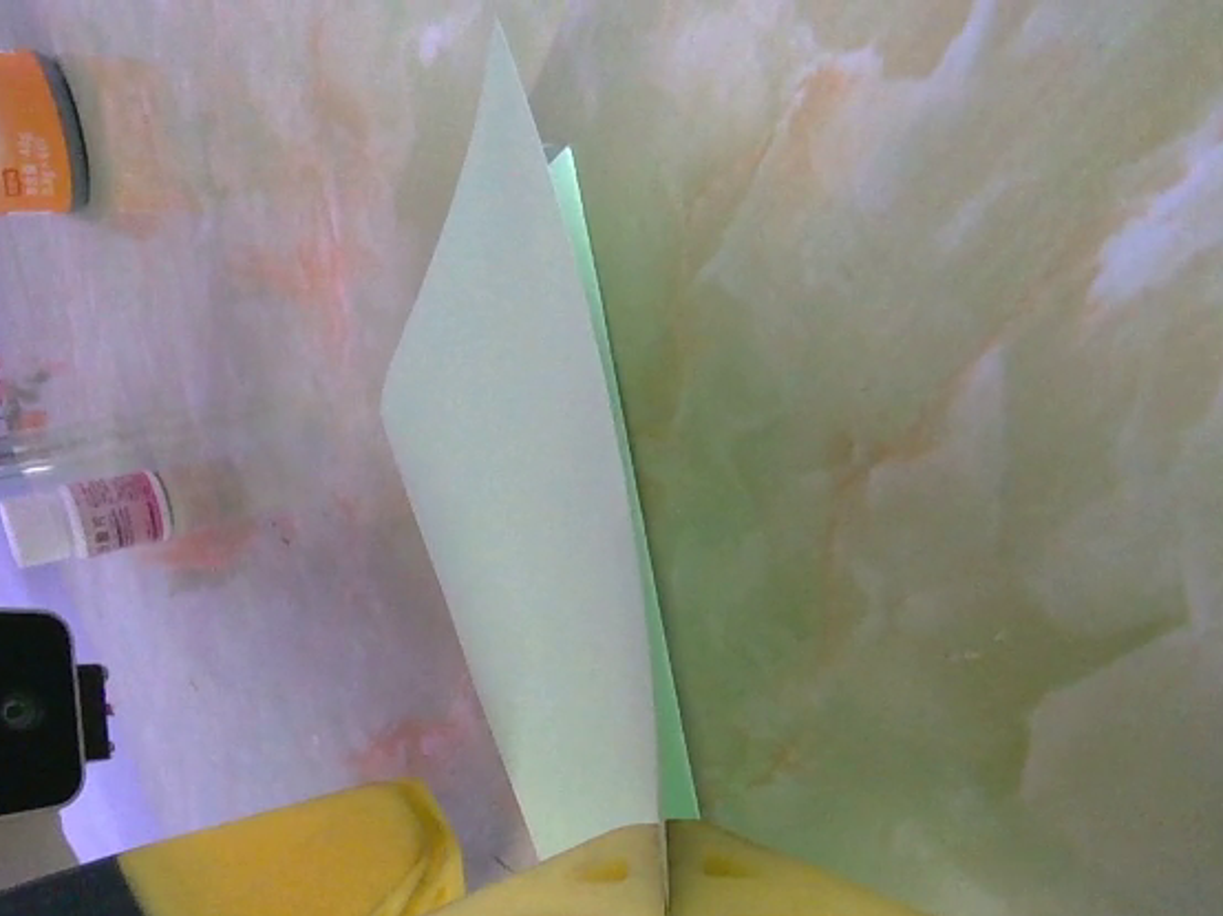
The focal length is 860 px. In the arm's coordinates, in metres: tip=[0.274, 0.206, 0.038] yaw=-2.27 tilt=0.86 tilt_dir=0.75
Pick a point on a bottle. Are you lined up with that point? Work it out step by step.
Bottle: at (5, 133)
Going straight down, the gripper lands at: (821, 770)
Error right in the picture ≈ -0.310 m
Error up in the picture ≈ 0.101 m
Picture right, in the arm's axes = (cos(yaw), sin(yaw)) = (cos(-2.27), sin(-2.27)) = (-0.644, -0.765)
Picture up, in the arm's axes = (-sin(yaw), cos(yaw)) = (0.765, -0.644)
Move = error right × picture right + error up × picture up = -0.310 × (-0.644, -0.765) + 0.101 × (0.765, -0.644) = (0.277, 0.172) m
Goal = tip + move = (0.274, 0.206) + (0.277, 0.172) = (0.551, 0.378) m
Distance to move = √(0.277² + 0.172²) = 0.326 m
Lined up (within 0.02 m)? 0.326 ≥ 0.02, so no
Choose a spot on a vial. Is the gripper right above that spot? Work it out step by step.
Vial: at (89, 515)
Going straight down, the gripper lands at: (821, 770)
Error right in the picture ≈ -0.307 m
Error up in the picture ≈ -0.028 m, ignoring height (the point only appears above the landing spot because of the viewpoint)
Picture right, in the arm's axes = (cos(yaw), sin(yaw)) = (cos(-2.27), sin(-2.27)) = (-0.644, -0.765)
Picture up, in the arm's axes = (-sin(yaw), cos(yaw)) = (0.765, -0.644)
Move = error right × picture right + error up × picture up = -0.307 × (-0.644, -0.765) + (-0.028) × (0.765, -0.644) = (0.176, 0.253) m
Goal = tip + move = (0.274, 0.206) + (0.176, 0.253) = (0.450, 0.459) m
Distance to move = √(0.176² + 0.253²) = 0.308 m
Lined up (within 0.02 m)? 0.308 ≥ 0.02, so no
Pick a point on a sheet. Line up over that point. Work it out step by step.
Sheet: at (524, 508)
Going straight down, the gripper lands at: (821, 770)
Error right in the picture ≈ -0.061 m
Error up in the picture ≈ 0.022 m
Picture right, in the arm's axes = (cos(yaw), sin(yaw)) = (cos(-2.27), sin(-2.27)) = (-0.644, -0.765)
Picture up, in the arm's axes = (-sin(yaw), cos(yaw)) = (0.765, -0.644)
Move = error right × picture right + error up × picture up = -0.061 × (-0.644, -0.765) + 0.022 × (0.765, -0.644) = (0.056, 0.032) m
Goal = tip + move = (0.274, 0.206) + (0.056, 0.032) = (0.330, 0.238) m
Distance to move = √(0.056² + 0.032²) = 0.064 m
Lined up to begin with (within 0.02 m)? 0.064 ≥ 0.02, so no
